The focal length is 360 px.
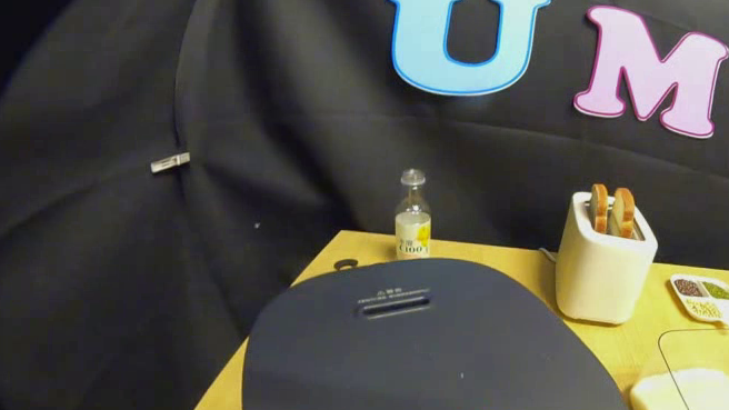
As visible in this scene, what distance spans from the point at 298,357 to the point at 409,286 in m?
0.096

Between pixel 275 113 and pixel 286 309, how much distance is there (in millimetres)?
652

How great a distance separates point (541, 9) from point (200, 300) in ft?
3.543

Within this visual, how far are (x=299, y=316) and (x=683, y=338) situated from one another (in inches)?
17.86

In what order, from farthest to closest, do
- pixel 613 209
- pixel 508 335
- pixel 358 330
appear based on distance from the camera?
pixel 613 209, pixel 358 330, pixel 508 335

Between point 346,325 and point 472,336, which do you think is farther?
point 346,325

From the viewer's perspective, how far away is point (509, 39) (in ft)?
1.978

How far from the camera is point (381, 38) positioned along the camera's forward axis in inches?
26.87

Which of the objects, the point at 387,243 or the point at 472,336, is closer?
the point at 472,336

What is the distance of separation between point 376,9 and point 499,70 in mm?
309

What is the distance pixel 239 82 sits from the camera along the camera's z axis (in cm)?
78.2

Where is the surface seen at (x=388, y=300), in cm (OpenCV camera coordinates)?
(1.4, 7.2, 23.1)

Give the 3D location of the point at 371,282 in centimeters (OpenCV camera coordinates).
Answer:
(0.4, 6.2, 25.0)

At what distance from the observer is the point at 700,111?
1.591ft

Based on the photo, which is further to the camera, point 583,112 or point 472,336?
point 583,112

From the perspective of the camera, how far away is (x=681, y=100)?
0.500m

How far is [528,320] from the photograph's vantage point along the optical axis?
192 millimetres

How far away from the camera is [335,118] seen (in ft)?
2.452

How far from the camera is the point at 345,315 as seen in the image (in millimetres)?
223

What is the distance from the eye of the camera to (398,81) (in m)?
0.703

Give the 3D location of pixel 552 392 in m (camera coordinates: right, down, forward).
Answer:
(0.091, 0.110, 0.140)

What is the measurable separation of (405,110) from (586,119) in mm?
371

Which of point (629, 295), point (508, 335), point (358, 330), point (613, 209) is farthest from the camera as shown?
point (613, 209)
